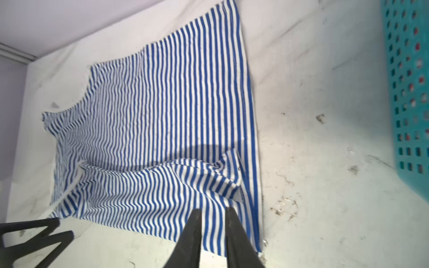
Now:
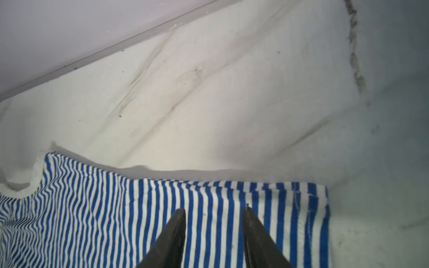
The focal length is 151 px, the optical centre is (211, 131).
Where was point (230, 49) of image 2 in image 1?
out of view
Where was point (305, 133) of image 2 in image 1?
[287, 31]
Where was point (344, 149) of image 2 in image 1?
[307, 36]
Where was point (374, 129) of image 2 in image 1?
[324, 23]
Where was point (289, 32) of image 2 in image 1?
out of view
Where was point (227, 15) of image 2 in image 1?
out of view
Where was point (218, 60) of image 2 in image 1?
out of view
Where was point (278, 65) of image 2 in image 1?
out of view
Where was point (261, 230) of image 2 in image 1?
on the gripper
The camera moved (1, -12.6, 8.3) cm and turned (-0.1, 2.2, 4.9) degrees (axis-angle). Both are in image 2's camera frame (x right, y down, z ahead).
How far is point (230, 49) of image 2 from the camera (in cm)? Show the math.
In image 1: out of view, so can't triangulate
Depth ≈ 13.5 cm
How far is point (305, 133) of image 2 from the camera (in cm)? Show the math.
In image 1: (287, 31)
Lens distortion: small, but non-square pixels can throw off triangulation
Depth ≈ 10.9 cm
